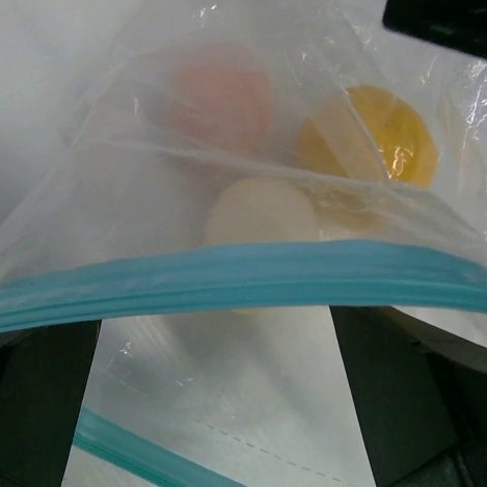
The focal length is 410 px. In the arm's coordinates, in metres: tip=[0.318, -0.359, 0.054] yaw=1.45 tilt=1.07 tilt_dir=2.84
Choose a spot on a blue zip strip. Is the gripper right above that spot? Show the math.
Blue zip strip: at (100, 437)
Where the gripper would land: (193, 297)
Gap right in the picture ≈ -0.038 m
Gap up in the picture ≈ -0.059 m
Picture right, in the arm's axes = (cos(yaw), sin(yaw)) = (cos(1.45), sin(1.45)) = (0.121, 0.993)
Picture up, in the arm's axes = (-sin(yaw), cos(yaw)) = (-0.993, 0.121)
Move = gap right × picture right + gap up × picture up = -0.038 × (0.121, 0.993) + (-0.059) × (-0.993, 0.121) = (0.054, -0.045) m
Target = tip + move = (0.318, -0.359) + (0.054, -0.045) = (0.372, -0.404) m
Distance to move = √(0.054² + (-0.045)²) = 0.070 m
Lined up (within 0.02 m)? 0.070 ≥ 0.02, so no
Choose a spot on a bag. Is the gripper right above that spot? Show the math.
Bag: at (272, 162)
Where the gripper would land: (193, 297)
Gap right in the picture ≈ 0.036 m
Gap up in the picture ≈ 0.066 m
Picture right, in the arm's axes = (cos(yaw), sin(yaw)) = (cos(1.45), sin(1.45)) = (0.121, 0.993)
Picture up, in the arm's axes = (-sin(yaw), cos(yaw)) = (-0.993, 0.121)
Move = gap right × picture right + gap up × picture up = 0.036 × (0.121, 0.993) + 0.066 × (-0.993, 0.121) = (-0.061, 0.044) m
Target = tip + move = (0.318, -0.359) + (-0.061, 0.044) = (0.257, -0.315) m
Distance to move = √((-0.061)² + 0.044²) = 0.075 m
Lined up (within 0.02 m)? 0.075 ≥ 0.02, so no
